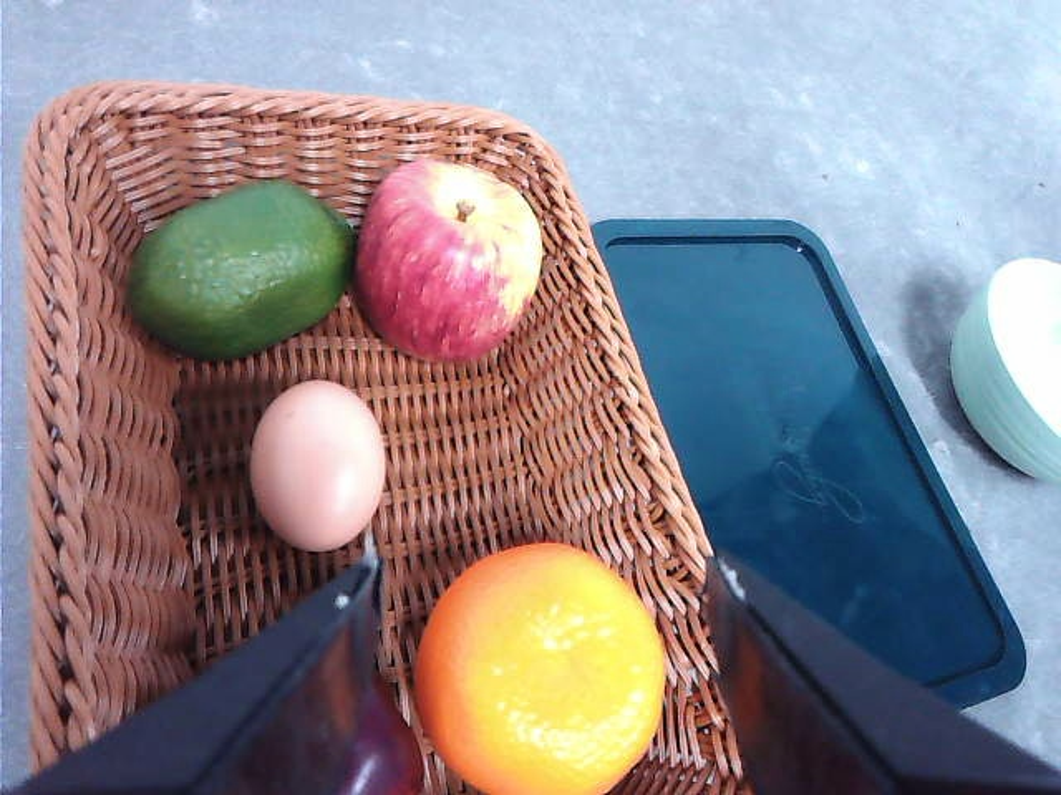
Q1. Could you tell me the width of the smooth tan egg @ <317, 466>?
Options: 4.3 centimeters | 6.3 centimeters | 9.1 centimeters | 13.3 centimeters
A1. 4.3 centimeters

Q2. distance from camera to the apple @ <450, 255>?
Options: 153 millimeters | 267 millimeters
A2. 267 millimeters

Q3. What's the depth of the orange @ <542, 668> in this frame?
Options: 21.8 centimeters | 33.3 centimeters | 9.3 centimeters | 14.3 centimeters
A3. 21.8 centimeters

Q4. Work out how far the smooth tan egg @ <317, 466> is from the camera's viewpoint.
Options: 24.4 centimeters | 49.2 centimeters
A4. 24.4 centimeters

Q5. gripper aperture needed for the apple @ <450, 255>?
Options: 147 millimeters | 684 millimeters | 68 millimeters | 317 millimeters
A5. 68 millimeters

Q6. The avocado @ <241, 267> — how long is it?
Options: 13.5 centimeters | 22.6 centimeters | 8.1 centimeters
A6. 8.1 centimeters

